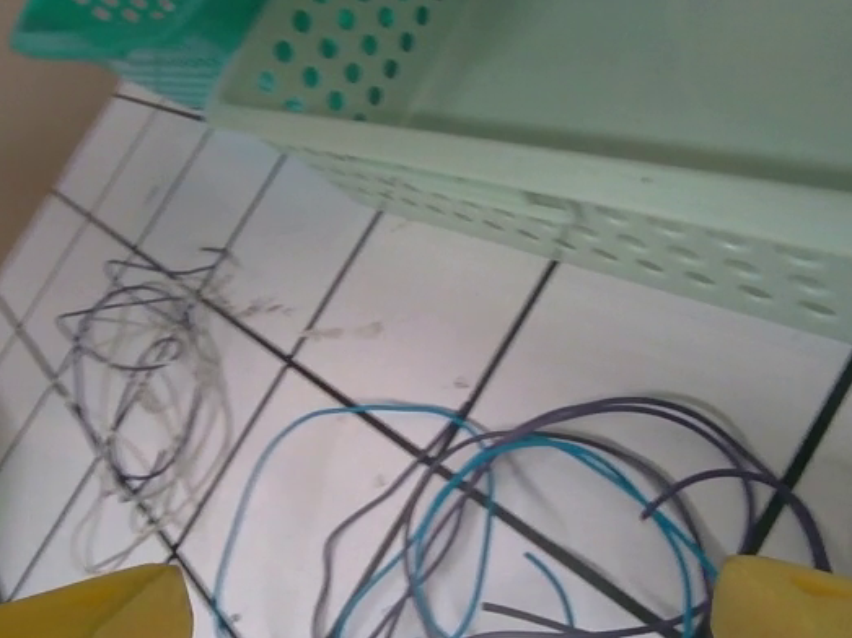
[request] Would a gripper entering from the right border of the photo reach the teal basket @ (166, 21) sooner than one entering from the left border?
[reply] no
[request] To push the teal basket @ (166, 21) off the farther of the photo's left and right edges, which side of it do I poke, right or left?
[reply] left
[request] Suppose a half-photo thumbnail must include the part of the white basket @ (800, 212). Which half, left or right, should it show?
[reply] right
